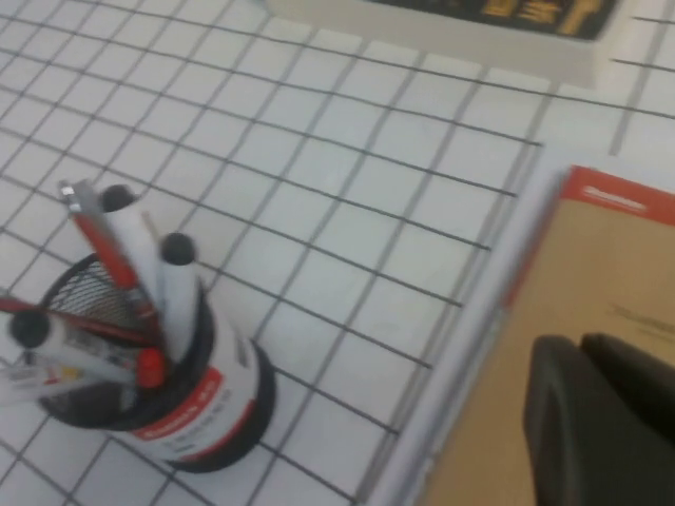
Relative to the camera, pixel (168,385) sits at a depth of 28 centimeters.
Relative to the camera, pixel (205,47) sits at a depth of 52 centimeters.
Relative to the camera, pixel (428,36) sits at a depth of 44 centimeters.
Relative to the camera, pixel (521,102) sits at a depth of 41 centimeters.
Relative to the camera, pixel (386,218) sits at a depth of 39 centimeters.
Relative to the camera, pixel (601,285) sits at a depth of 31 centimeters.
